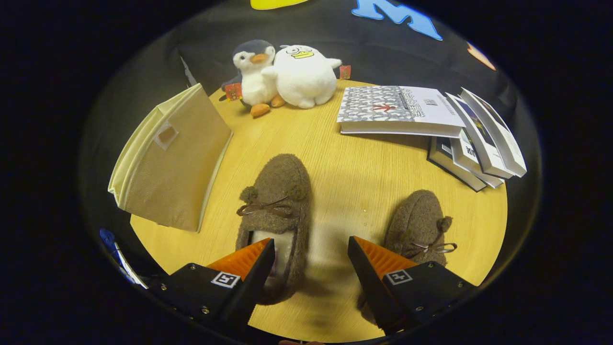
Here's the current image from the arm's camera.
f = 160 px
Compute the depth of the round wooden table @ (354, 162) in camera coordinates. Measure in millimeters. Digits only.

260

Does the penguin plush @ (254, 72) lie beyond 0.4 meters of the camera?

no

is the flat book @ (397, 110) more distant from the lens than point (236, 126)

no

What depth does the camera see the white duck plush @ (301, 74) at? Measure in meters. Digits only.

0.253

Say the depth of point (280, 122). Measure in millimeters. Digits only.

330

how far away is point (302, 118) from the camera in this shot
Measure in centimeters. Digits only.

32.8

